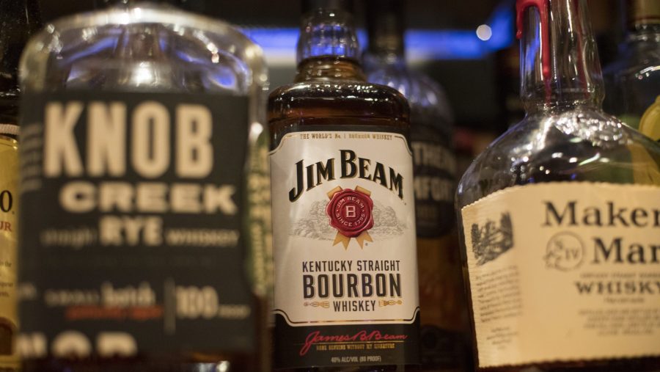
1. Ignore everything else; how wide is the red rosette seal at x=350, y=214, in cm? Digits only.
2.2
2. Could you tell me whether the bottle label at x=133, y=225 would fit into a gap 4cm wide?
no
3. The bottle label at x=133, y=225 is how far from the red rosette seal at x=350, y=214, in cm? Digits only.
13.1
